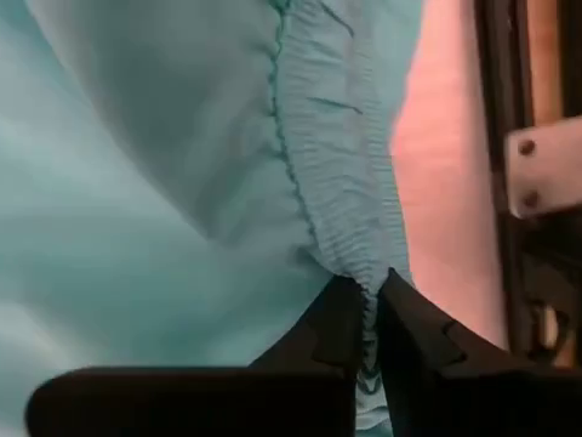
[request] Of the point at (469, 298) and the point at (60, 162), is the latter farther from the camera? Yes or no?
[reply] No
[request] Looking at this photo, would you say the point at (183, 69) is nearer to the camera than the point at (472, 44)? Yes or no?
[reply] Yes
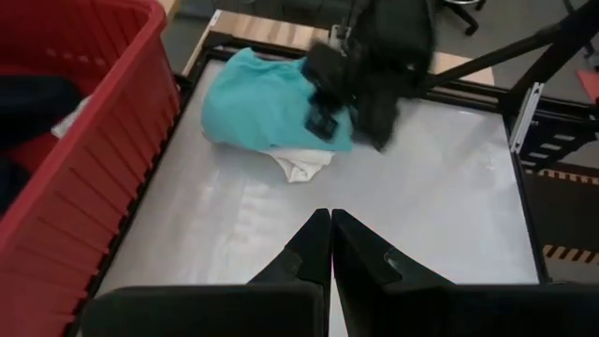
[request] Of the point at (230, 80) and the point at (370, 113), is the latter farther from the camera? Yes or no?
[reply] No
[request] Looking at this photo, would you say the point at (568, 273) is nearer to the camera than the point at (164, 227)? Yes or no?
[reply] No
